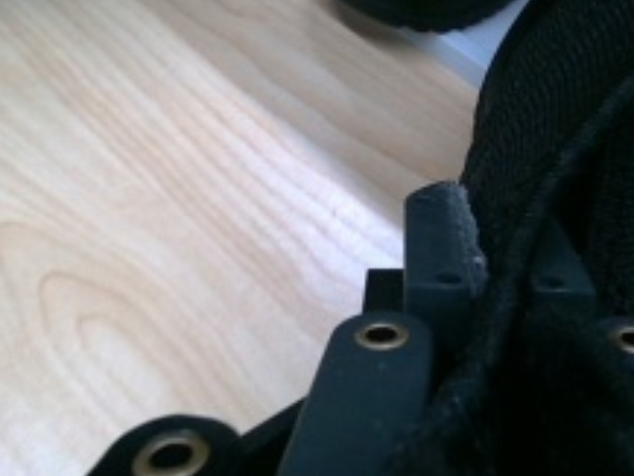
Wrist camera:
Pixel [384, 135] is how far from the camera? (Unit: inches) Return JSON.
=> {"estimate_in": 9.6}
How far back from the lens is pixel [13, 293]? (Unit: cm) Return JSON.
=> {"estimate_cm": 21.9}
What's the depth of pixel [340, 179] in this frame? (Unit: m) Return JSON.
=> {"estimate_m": 0.233}
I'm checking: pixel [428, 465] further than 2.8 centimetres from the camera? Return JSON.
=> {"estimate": true}
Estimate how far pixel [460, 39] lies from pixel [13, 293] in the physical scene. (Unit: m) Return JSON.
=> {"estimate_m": 0.187}
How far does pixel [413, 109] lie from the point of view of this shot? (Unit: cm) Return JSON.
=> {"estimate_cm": 24.9}
